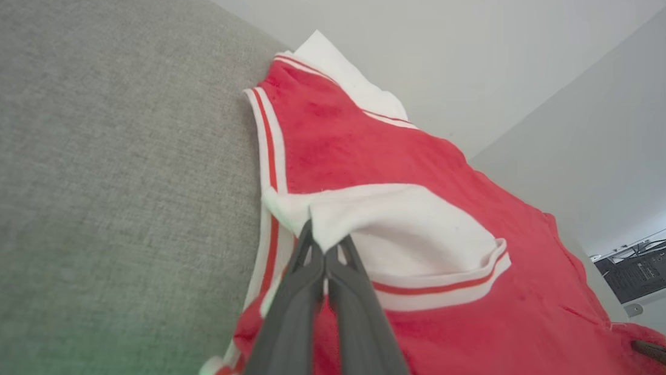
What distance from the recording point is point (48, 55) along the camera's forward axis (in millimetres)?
122

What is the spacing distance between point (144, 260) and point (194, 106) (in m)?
0.086

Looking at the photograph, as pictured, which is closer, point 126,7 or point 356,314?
point 356,314

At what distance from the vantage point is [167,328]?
0.302ft

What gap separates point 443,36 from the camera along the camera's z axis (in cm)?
49.7

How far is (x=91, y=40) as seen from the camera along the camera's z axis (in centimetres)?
14.1

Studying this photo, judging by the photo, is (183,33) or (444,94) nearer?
(183,33)

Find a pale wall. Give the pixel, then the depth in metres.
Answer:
(457, 39), 0.502 metres

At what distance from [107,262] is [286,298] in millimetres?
66

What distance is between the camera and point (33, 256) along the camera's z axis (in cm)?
8.2

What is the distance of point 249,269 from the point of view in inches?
4.61

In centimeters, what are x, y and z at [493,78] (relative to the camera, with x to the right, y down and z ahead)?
(31.0, -21.1, 56.4)

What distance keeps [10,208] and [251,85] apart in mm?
138

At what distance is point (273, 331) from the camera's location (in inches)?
2.37

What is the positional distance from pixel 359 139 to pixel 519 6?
0.464 m

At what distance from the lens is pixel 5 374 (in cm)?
6.7

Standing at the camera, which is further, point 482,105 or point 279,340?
point 482,105

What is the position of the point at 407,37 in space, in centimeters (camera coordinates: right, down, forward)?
(12.6, -25.6, 49.4)
